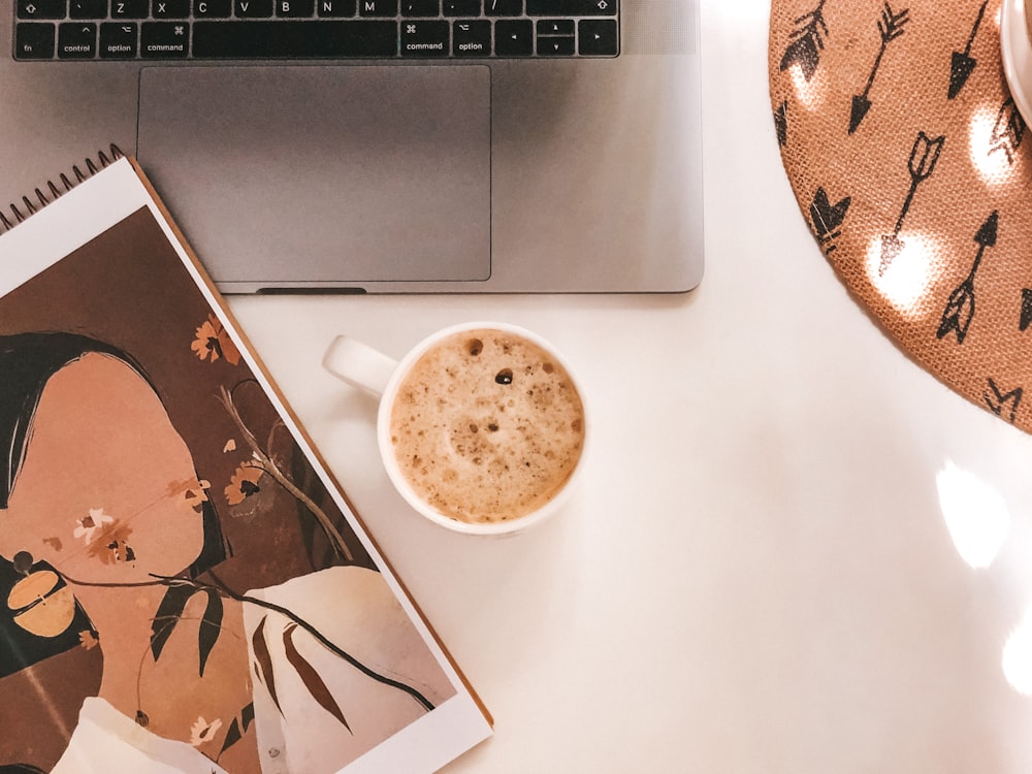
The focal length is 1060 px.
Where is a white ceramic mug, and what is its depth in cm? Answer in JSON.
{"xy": [395, 376], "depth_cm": 43.9}
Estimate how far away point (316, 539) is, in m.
0.475
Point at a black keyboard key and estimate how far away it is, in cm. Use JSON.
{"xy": [294, 39], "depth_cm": 48.6}
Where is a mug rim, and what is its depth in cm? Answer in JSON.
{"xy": [404, 481], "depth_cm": 43.8}
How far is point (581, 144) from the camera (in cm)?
48.3
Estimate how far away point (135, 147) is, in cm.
48.6
